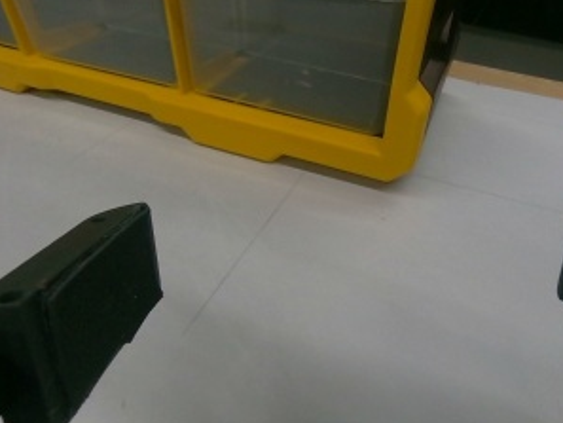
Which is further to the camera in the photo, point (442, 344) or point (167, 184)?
point (167, 184)

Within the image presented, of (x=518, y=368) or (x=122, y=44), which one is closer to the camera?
(x=518, y=368)

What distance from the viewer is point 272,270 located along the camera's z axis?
0.575 feet

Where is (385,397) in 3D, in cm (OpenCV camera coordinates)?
(3.5, 6.1, 13.3)

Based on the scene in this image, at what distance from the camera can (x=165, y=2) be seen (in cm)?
20.7

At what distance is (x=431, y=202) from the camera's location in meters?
0.207

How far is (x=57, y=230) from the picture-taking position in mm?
196

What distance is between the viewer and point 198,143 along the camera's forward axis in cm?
24.8

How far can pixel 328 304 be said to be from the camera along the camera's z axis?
16.2cm

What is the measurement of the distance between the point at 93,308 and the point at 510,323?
0.148m

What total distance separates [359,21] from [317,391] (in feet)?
0.478

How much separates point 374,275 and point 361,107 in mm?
82

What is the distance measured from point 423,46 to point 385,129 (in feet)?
0.129

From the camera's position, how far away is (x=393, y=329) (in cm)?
15.2

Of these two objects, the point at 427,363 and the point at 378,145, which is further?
the point at 378,145

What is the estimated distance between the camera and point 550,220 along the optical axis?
0.635 feet

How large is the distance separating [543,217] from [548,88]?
0.232 m

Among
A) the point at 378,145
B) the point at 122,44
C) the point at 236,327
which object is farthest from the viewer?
the point at 122,44

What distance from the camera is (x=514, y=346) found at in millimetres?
145

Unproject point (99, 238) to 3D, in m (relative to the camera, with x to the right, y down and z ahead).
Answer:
(-0.028, 0.004, 0.068)

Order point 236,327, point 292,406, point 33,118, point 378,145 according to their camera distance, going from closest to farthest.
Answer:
point 292,406 < point 236,327 < point 378,145 < point 33,118

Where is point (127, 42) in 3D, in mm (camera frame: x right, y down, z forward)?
(-86, -95, 240)

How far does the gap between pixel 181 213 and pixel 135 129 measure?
0.087 meters
